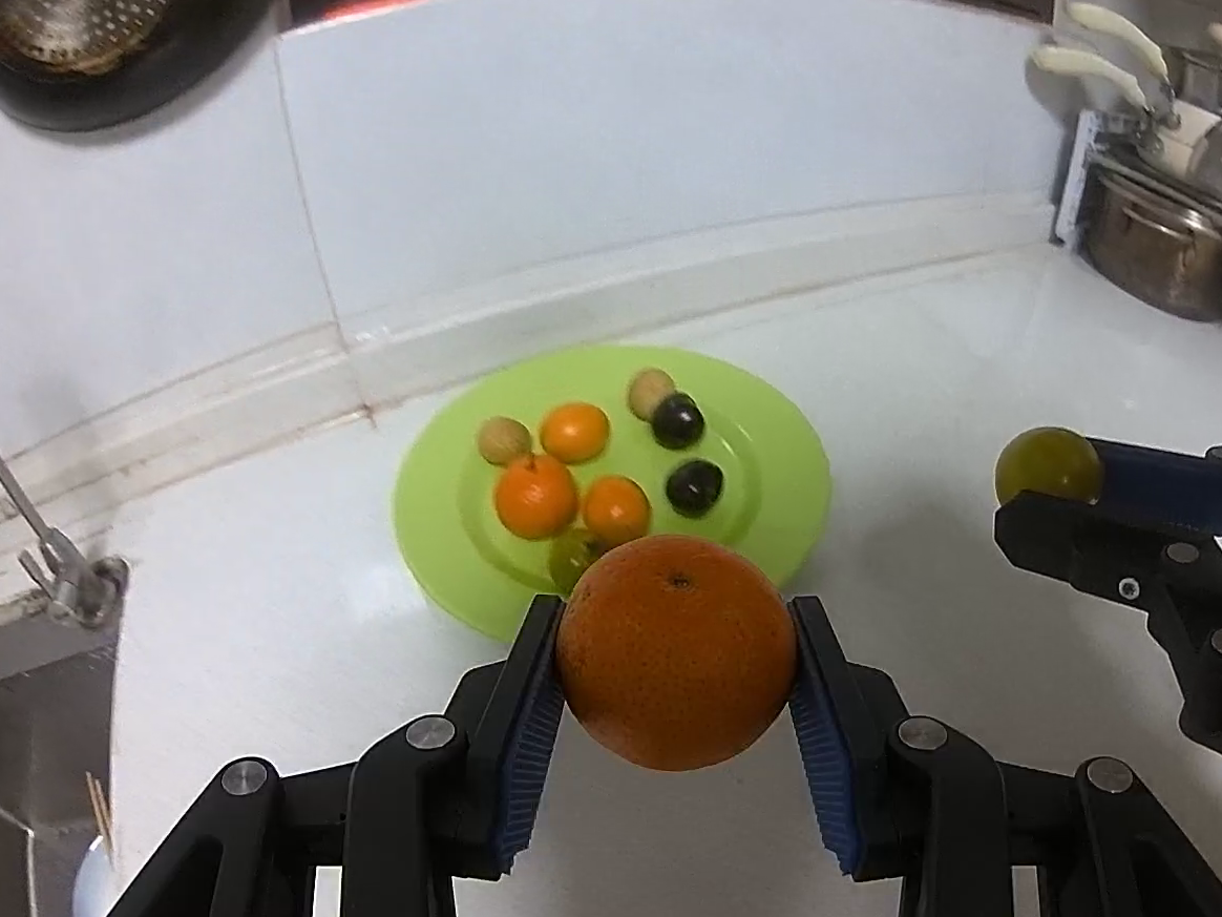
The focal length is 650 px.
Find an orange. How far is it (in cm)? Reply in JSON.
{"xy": [673, 647], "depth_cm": 9.5}
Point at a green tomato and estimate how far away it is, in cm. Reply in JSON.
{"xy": [1058, 462], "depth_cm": 13.5}
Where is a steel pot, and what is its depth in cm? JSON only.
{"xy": [1157, 249], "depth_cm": 48.5}
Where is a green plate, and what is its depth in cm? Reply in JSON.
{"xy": [463, 558], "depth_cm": 28.1}
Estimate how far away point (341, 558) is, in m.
0.297
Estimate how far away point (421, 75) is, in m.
0.297
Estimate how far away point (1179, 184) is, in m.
0.451
